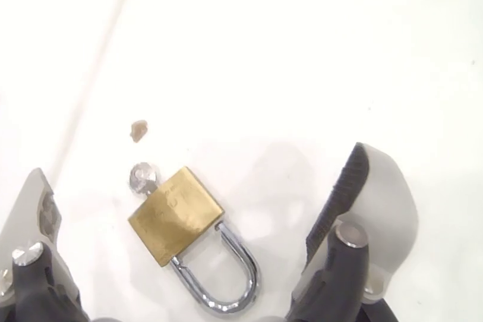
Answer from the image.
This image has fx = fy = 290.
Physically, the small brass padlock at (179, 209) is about 9.9 cm in length.
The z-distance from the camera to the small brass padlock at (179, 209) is 15.3 cm.
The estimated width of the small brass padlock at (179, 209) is 4.4 cm.
